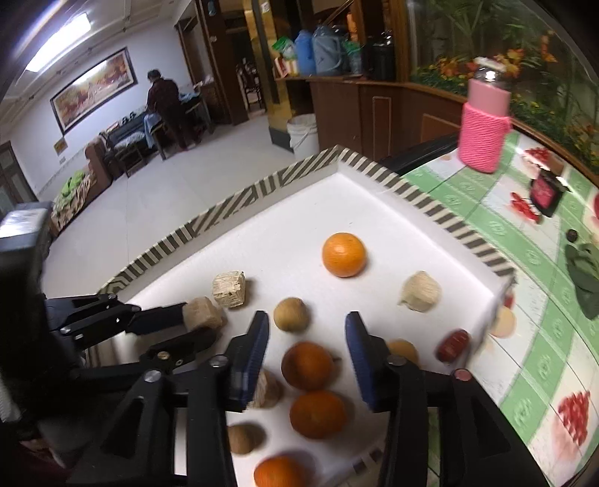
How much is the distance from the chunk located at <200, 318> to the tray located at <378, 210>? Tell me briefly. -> About 0.188 m, straight-line.
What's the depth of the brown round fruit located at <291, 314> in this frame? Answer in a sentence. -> That's 0.148 m.
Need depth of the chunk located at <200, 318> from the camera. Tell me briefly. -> Estimated at 0.147 m.
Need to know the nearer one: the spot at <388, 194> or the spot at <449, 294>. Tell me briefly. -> The spot at <449, 294>.
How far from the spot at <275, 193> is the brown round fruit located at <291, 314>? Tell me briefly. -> Around 0.131 m.
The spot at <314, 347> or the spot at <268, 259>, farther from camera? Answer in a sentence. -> The more distant is the spot at <268, 259>.
